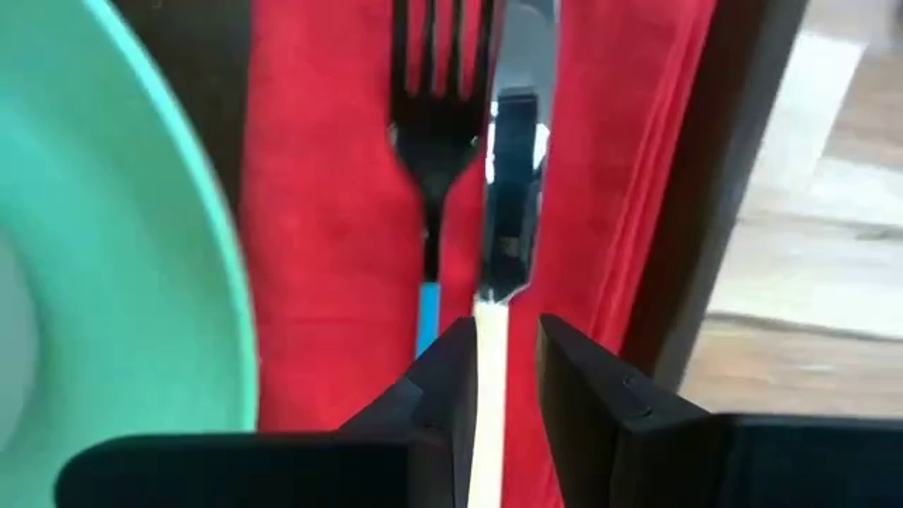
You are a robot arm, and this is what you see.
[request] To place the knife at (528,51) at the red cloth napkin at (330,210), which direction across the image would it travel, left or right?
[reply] Left
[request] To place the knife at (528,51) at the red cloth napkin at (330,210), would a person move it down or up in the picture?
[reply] Down
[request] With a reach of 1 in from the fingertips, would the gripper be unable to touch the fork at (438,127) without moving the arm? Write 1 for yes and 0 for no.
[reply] 1
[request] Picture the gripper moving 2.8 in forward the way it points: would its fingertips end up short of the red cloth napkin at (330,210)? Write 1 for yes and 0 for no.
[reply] 0
